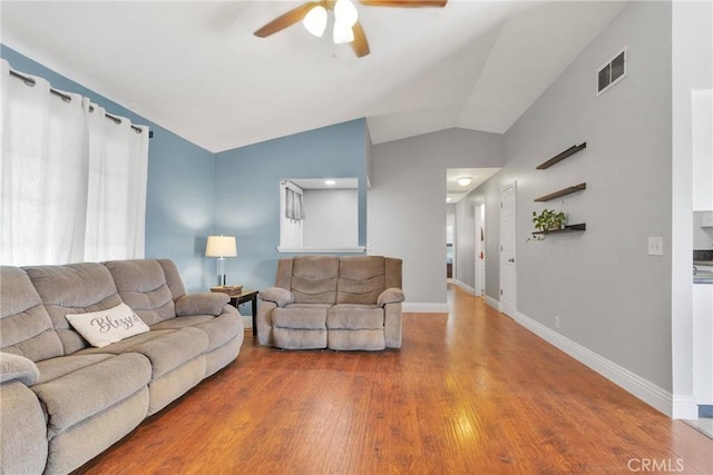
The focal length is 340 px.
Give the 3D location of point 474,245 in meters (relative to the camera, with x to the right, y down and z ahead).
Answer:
(2.64, 0.18, 7.58)

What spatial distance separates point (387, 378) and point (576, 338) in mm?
1922

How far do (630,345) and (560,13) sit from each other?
2.66 meters

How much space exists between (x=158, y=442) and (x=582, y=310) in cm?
346

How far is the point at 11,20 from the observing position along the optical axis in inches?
79.9

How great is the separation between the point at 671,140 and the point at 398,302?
7.84 ft

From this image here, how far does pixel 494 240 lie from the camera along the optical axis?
19.7 ft

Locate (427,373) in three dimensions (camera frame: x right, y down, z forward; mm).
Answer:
(599, 1151, 2854)

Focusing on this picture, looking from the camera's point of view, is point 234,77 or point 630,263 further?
point 234,77

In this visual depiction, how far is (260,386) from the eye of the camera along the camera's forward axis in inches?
101

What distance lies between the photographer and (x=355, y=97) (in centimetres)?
386

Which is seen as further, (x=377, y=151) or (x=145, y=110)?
(x=377, y=151)

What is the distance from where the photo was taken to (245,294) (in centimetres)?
389

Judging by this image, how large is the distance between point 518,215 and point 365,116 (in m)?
2.55

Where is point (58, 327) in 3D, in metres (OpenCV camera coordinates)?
(-1.84, 0.56, 2.09)

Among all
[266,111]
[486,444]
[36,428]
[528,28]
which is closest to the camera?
[36,428]

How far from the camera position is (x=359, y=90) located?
12.1ft

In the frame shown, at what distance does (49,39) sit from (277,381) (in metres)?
2.85

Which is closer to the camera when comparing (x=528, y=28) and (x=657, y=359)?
(x=657, y=359)

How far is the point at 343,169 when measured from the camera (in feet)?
15.0

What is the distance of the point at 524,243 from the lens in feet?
15.0

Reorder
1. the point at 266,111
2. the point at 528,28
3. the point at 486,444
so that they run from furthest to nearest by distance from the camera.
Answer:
1. the point at 266,111
2. the point at 528,28
3. the point at 486,444

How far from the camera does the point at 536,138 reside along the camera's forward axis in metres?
4.20
